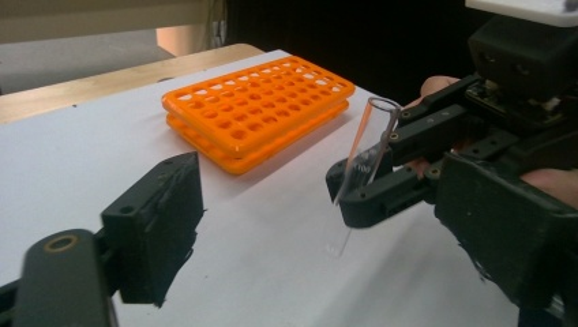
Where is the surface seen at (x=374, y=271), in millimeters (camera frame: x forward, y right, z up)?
(257, 74, -94)

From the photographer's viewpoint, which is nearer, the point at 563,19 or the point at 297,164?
the point at 563,19

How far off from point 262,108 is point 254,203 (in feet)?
0.370

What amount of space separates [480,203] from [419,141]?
0.099m

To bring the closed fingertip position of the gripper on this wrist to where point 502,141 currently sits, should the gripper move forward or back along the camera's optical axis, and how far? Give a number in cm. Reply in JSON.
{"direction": "forward", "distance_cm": 3.3}

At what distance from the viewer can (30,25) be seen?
118.5 cm

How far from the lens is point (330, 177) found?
16.5 centimetres

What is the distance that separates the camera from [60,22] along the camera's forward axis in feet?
4.115

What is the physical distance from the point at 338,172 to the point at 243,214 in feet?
0.465

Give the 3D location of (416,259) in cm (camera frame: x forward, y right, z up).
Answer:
(27.3, 11.8, -8.9)

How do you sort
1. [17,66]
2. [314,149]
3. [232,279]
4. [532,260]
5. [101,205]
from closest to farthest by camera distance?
[532,260] → [232,279] → [101,205] → [314,149] → [17,66]

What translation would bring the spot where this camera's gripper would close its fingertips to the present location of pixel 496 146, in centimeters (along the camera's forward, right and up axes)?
(3.2, 9.2, 1.0)

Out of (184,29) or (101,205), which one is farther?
(184,29)

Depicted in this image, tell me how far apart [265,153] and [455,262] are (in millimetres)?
215

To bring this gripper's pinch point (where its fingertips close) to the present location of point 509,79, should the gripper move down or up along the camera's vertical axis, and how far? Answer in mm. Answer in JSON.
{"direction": "up", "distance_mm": 44}

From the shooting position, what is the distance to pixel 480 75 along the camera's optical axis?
0.165m

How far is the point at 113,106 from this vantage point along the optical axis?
37.1 cm

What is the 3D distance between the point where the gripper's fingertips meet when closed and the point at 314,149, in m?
0.267

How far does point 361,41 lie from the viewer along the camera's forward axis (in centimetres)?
111.7

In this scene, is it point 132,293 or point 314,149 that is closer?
point 132,293

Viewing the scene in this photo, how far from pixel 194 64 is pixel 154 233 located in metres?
0.534

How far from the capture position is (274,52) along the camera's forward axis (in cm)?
60.1

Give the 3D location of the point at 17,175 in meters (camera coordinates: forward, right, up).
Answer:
(0.268, -0.248, -0.011)

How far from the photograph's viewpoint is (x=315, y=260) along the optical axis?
0.836 feet

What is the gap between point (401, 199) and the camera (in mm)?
146

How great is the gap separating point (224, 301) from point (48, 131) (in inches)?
10.77

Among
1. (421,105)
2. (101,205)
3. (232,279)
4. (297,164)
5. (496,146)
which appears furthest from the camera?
(297,164)
